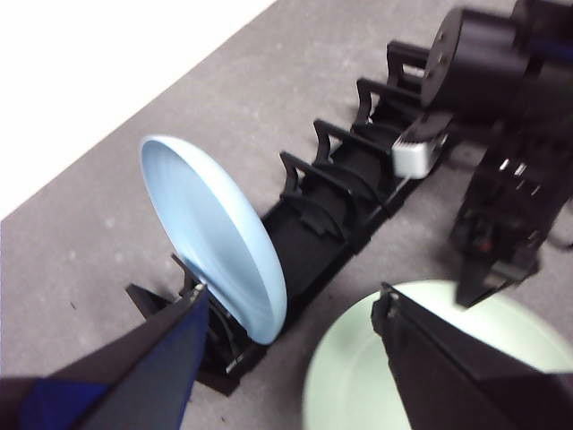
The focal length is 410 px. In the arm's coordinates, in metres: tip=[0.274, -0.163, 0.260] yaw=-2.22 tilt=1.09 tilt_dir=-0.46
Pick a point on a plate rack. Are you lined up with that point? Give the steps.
Plate rack: at (331, 216)
Spot straight below the gripper: below the picture
Gap right in the picture ≈ -0.032 m
Gap up in the picture ≈ 0.213 m
Picture right, in the arm's axes = (cos(yaw), sin(yaw)) = (cos(-2.22), sin(-2.22)) = (-0.605, -0.797)
Picture up, in the arm's axes = (-sin(yaw), cos(yaw)) = (0.797, -0.605)
Move = gap right * picture right + gap up * picture up = -0.032 * (-0.605, -0.797) + 0.213 * (0.797, -0.605) = (0.189, -0.103) m
New position = tip + move = (0.274, -0.163) + (0.189, -0.103) = (0.463, -0.266) m
Length of the move = sqrt(0.189^2 + (-0.103)^2) = 0.215 m
Lined up (within 0.02 m)? 0.215 >= 0.02, so no
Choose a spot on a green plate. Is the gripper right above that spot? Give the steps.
Green plate: at (358, 377)
Spot straight below the gripper: below the picture
Gap right in the picture ≈ -0.023 m
Gap up in the picture ≈ 0.045 m
Picture right, in the arm's axes = (cos(yaw), sin(yaw)) = (cos(-2.22), sin(-2.22)) = (-0.605, -0.797)
Picture up, in the arm's axes = (-sin(yaw), cos(yaw)) = (0.797, -0.605)
Move = gap right * picture right + gap up * picture up = -0.023 * (-0.605, -0.797) + 0.045 * (0.797, -0.605) = (0.050, -0.009) m
New position = tip + move = (0.274, -0.163) + (0.050, -0.009) = (0.324, -0.172) m
Length of the move = sqrt(0.050^2 + (-0.009)^2) = 0.051 m
Lined up (within 0.02 m)? 0.051 >= 0.02, so no
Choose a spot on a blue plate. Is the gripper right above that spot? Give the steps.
Blue plate: at (216, 233)
Spot straight below the gripper: below the picture
Gap right in the picture ≈ -0.137 m
Gap up in the picture ≈ 0.179 m
Picture right, in the arm's axes = (cos(yaw), sin(yaw)) = (cos(-2.22), sin(-2.22)) = (-0.605, -0.797)
Picture up, in the arm's axes = (-sin(yaw), cos(yaw)) = (0.797, -0.605)
Move = gap right * picture right + gap up * picture up = -0.137 * (-0.605, -0.797) + 0.179 * (0.797, -0.605) = (0.226, 0.001) m
New position = tip + move = (0.274, -0.163) + (0.226, 0.001) = (0.500, -0.162) m
Length of the move = sqrt(0.226^2 + 0.001^2) = 0.226 m
Lined up (within 0.02 m)? 0.226 >= 0.02, so no
